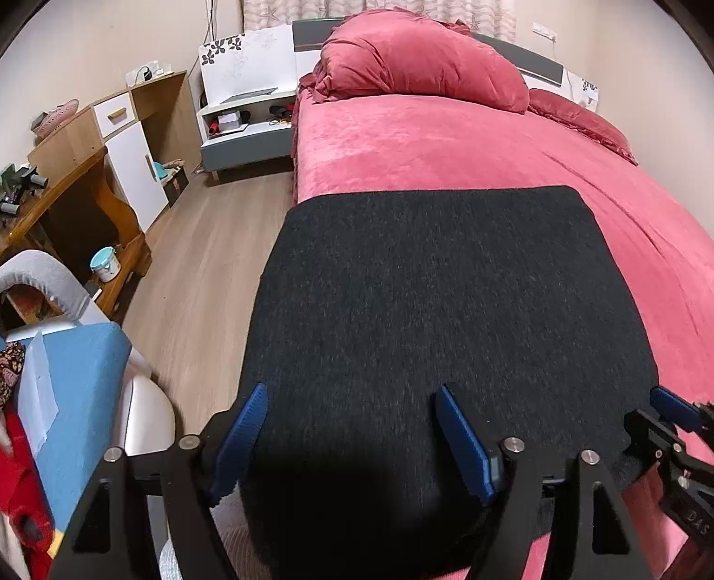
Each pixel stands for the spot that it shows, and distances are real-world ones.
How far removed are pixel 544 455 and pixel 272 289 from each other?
14.8 centimetres

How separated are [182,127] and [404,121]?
1644mm

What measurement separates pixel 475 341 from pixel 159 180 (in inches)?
58.26

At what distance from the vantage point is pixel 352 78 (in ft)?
2.41

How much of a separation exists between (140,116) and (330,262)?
5.874 feet

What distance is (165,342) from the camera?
2.382 feet

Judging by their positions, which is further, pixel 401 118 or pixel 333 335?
pixel 401 118

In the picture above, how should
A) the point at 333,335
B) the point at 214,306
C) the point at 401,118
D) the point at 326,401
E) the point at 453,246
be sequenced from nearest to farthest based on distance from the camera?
the point at 326,401, the point at 333,335, the point at 453,246, the point at 401,118, the point at 214,306

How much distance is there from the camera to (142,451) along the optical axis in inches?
13.32

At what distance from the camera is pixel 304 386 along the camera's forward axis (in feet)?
0.39

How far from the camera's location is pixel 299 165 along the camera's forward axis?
0.45m

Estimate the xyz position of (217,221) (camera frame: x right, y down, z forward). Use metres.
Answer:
(-0.622, -0.313, 1.150)

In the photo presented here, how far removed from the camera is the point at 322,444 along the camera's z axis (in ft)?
0.34

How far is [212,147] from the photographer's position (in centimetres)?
120.4

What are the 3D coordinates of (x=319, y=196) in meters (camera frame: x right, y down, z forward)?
(-0.027, -0.069, 0.203)

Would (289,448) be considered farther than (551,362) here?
No

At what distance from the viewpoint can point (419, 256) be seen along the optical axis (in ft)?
0.55

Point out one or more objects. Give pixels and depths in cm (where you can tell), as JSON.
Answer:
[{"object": "bed", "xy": [446, 142], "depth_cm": 45.6}, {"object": "white bedside table", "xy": [247, 123], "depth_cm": 132.9}, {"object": "white door", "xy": [135, 138], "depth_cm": 81.9}, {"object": "heaped duvet", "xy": [419, 58]}]
